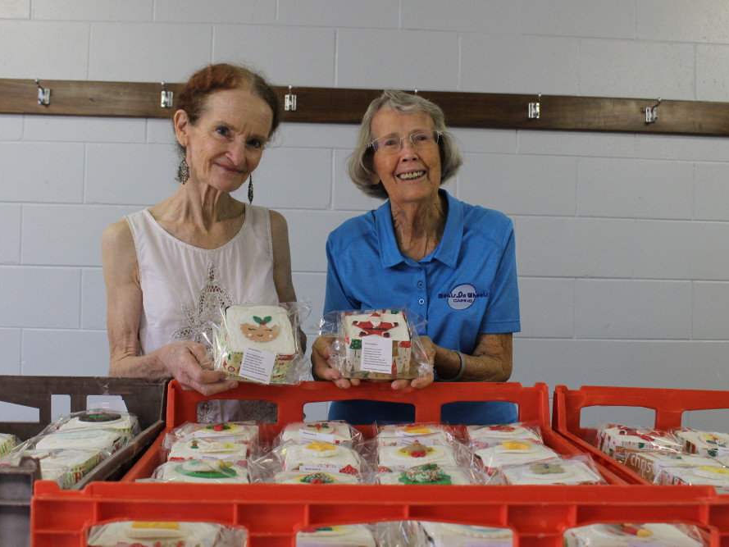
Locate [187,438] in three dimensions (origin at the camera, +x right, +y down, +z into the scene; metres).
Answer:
(-0.30, 0.28, 1.02)

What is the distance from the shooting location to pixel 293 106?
2628mm

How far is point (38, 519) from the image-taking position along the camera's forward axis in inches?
25.3

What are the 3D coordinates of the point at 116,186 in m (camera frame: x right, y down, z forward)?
(-1.11, -0.39, 2.64)

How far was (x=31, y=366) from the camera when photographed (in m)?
2.64

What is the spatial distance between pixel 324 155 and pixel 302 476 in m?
2.00

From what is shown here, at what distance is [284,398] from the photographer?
1138 millimetres

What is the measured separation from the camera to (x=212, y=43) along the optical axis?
264 cm

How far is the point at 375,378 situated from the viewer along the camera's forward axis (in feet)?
3.74

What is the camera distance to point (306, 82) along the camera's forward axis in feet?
8.73

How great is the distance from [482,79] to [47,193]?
201 centimetres

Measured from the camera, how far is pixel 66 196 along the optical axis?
103 inches

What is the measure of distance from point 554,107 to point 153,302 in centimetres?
199

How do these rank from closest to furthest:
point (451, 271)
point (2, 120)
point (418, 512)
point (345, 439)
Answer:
point (418, 512) → point (345, 439) → point (451, 271) → point (2, 120)

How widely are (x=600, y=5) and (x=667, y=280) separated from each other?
1.30 m

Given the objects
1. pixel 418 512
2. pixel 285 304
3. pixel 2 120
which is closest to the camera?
pixel 418 512

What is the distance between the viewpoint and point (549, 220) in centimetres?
275

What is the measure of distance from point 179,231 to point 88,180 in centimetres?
121

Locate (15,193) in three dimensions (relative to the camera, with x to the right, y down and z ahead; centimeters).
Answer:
(-155, -36, 261)

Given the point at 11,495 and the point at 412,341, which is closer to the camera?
the point at 11,495

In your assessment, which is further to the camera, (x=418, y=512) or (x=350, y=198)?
(x=350, y=198)

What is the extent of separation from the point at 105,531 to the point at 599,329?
2.48 meters
